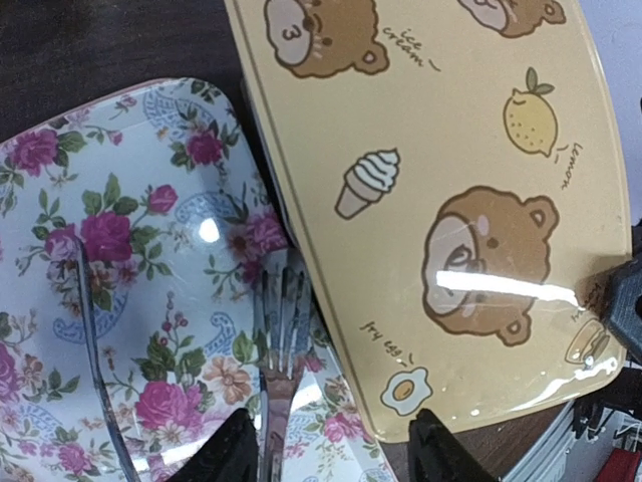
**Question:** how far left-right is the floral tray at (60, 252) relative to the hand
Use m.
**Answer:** left: 0.118 metres

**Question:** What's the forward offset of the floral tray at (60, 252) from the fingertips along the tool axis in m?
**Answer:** 0.040 metres

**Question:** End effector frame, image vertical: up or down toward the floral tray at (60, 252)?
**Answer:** up

